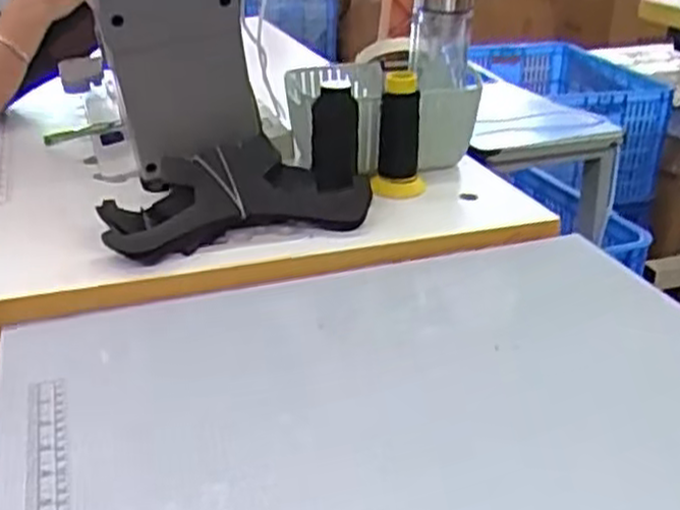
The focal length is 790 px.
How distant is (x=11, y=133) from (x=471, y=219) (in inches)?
22.86

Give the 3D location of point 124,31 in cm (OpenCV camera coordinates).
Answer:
(-21.2, -22.0, 77.1)

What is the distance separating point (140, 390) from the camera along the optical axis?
0.689 meters

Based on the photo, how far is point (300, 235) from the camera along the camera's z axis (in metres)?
0.751

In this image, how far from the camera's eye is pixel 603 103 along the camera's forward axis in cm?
213.4

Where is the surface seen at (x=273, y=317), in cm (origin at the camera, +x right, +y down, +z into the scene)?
(-6.0, 5.6, 71.3)

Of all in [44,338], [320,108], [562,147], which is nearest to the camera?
[44,338]

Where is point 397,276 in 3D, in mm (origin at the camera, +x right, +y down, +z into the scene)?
(54, 20, 746)

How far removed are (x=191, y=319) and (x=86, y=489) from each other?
17.5 centimetres

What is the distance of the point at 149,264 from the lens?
682 mm

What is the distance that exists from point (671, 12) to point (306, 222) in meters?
1.802

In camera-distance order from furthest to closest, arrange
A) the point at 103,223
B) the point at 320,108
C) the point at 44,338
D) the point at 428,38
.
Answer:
the point at 428,38 > the point at 320,108 > the point at 103,223 > the point at 44,338

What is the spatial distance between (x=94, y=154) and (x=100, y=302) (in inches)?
13.53

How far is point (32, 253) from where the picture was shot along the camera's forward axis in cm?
67.0

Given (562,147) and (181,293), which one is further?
(562,147)

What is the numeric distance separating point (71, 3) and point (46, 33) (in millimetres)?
158

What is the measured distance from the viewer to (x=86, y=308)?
65.2 cm

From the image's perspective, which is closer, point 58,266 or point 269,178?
point 58,266

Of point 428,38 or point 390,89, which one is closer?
point 390,89

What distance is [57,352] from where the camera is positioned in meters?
0.648

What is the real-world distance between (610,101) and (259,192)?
163.7cm

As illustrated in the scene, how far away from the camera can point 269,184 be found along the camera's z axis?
764 mm

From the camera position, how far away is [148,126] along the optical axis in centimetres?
101.2
